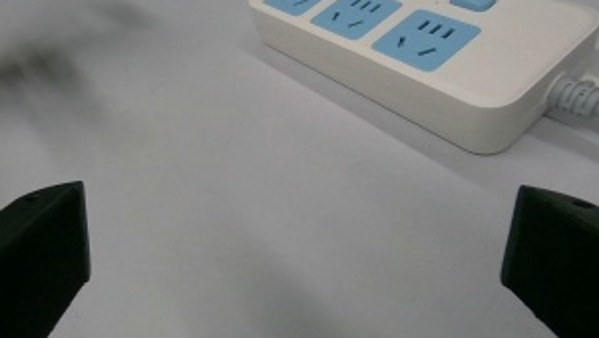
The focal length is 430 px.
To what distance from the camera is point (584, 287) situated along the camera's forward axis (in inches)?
3.12

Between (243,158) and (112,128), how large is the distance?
0.100m

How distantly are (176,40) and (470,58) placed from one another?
206 millimetres

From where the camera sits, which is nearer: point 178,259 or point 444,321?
point 444,321

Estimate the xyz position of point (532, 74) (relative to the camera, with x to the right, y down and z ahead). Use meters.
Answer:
(0.086, -0.035, 0.171)

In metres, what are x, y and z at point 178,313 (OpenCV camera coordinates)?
(-0.050, 0.059, 0.173)

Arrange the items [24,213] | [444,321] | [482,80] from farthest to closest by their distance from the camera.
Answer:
[482,80] > [444,321] > [24,213]

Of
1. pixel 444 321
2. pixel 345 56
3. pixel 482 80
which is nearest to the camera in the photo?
pixel 444 321

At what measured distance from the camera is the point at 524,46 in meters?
0.181

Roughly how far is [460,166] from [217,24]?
0.201m

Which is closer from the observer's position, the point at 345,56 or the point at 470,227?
the point at 470,227

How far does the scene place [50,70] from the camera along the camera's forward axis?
0.328 meters

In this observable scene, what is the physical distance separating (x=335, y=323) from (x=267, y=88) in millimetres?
139

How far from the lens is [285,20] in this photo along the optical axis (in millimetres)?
233

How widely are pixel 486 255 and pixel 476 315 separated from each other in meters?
0.023

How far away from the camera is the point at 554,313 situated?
3.40 inches

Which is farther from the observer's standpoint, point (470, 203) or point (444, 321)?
point (470, 203)

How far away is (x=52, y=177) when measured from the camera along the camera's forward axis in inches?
9.59

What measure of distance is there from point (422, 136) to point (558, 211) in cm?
12.0

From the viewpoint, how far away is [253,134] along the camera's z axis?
22.7 centimetres

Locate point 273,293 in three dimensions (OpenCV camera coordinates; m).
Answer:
(-0.011, 0.049, 0.170)

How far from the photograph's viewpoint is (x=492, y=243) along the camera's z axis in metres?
0.164

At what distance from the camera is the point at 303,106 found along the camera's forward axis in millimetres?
232
